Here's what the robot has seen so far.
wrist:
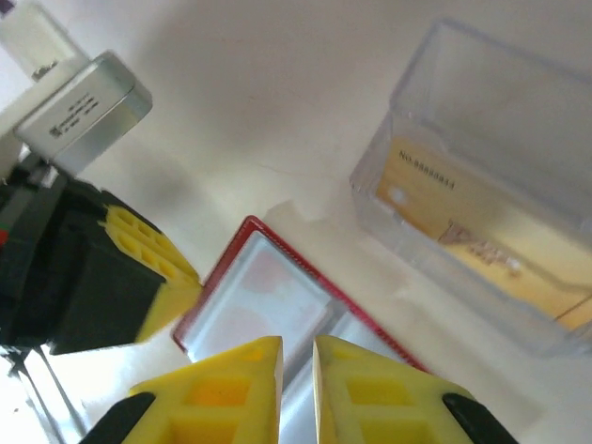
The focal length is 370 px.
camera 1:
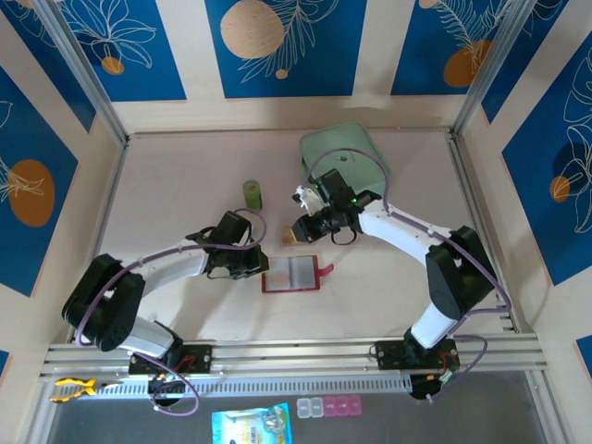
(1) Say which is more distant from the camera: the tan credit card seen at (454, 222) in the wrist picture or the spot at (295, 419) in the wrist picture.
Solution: The spot at (295, 419) in the wrist picture
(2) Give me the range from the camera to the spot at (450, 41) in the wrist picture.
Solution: 18.3 centimetres
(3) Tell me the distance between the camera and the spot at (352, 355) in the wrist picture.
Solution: 7.8 centimetres
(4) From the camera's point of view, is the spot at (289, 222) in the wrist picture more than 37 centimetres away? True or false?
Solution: False
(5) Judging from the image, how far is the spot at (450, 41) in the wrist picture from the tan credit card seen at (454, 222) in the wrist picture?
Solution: 9.9 centimetres
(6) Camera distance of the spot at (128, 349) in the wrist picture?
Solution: 27.7 centimetres
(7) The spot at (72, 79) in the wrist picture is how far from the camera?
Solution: 12.0 centimetres
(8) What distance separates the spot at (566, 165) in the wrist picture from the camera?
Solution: 15.8 centimetres
